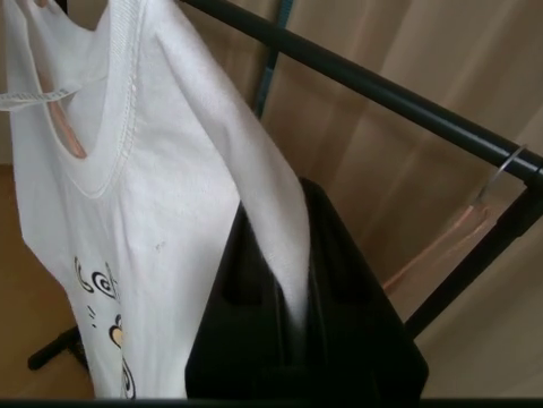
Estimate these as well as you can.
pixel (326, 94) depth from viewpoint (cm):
58.4
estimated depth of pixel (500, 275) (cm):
58.2
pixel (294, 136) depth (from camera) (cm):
65.8
